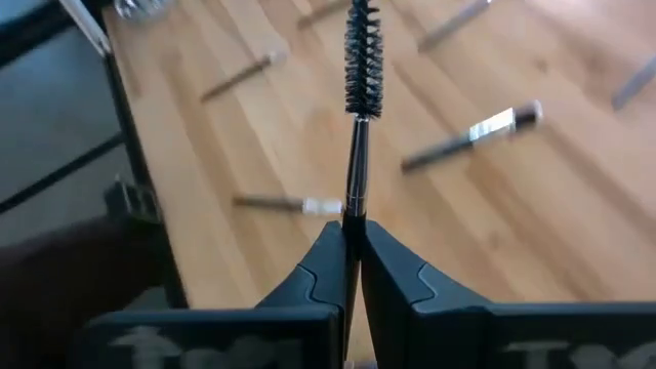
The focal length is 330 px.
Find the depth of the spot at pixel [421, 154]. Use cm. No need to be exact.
35 centimetres
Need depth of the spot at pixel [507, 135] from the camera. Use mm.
333 millimetres
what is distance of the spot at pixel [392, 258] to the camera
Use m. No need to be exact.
0.08 metres
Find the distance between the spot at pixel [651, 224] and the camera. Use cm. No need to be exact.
28 centimetres
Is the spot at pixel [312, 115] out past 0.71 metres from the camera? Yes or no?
no
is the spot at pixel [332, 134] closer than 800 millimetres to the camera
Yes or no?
yes
